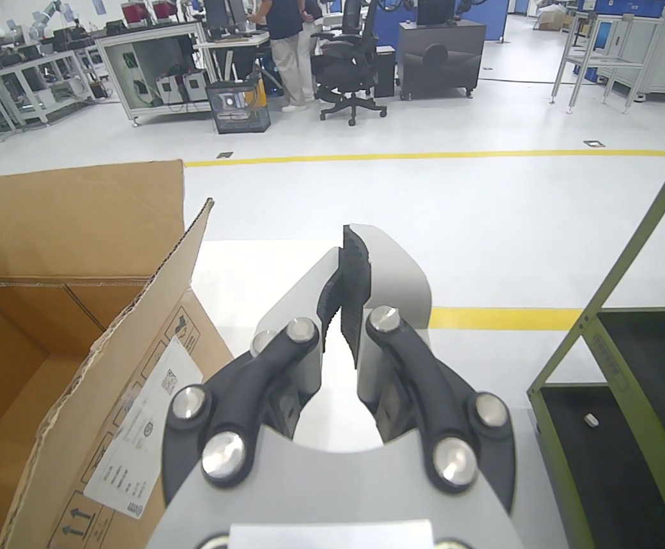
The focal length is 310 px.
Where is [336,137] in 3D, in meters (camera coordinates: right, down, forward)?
(0.020, -1.175, 2.557)

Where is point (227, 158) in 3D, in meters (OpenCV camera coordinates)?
(-0.860, -0.929, 2.432)

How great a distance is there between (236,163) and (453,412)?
255.0 centimetres

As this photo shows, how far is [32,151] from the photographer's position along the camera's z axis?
302.9 centimetres

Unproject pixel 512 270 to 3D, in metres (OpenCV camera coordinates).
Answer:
(0.770, -0.010, 1.277)

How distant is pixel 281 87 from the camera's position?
313.4 centimetres

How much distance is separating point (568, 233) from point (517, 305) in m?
0.604

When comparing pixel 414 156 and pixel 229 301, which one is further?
pixel 414 156

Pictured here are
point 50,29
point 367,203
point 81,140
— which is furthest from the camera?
point 50,29

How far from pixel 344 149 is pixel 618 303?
196.4 centimetres

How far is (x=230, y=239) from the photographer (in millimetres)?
1649

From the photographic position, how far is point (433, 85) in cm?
287.4

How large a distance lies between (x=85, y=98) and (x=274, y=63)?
311.8 centimetres

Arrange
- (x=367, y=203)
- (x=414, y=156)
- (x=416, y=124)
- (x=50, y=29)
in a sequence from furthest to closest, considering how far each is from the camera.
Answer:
(x=50, y=29)
(x=416, y=124)
(x=414, y=156)
(x=367, y=203)

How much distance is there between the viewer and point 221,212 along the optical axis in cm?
184.7

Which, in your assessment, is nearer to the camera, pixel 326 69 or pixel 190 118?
pixel 326 69

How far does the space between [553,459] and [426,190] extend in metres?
1.450

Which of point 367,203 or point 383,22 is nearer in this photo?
point 367,203

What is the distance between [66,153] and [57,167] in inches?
14.04

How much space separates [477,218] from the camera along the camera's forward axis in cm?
155.5

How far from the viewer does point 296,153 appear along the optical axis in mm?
2381

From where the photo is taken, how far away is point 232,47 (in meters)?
2.648

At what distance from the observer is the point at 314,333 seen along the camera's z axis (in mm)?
88
